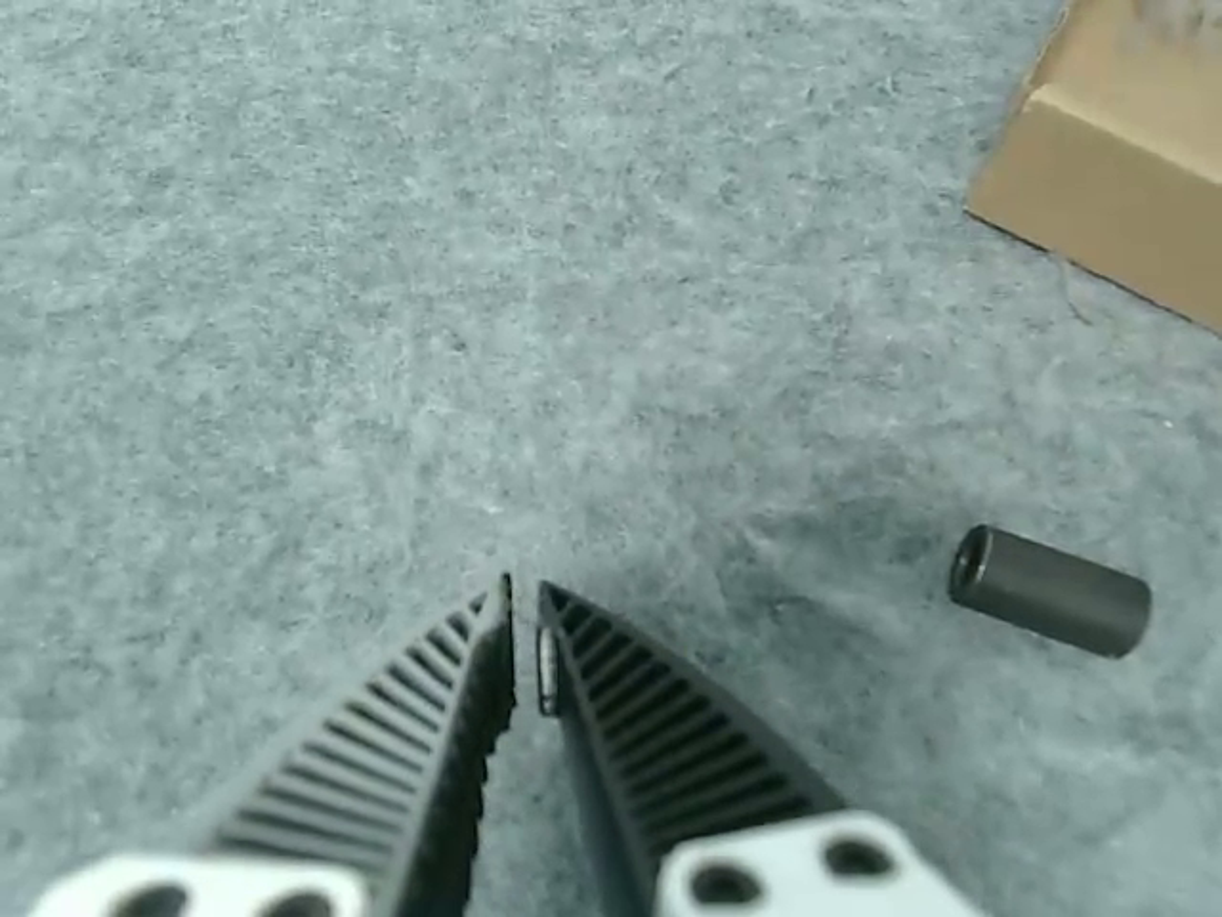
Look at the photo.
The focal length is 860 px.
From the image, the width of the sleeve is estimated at 17 mm.
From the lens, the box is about 190 mm away.
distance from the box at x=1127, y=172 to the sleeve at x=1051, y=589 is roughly 95 mm
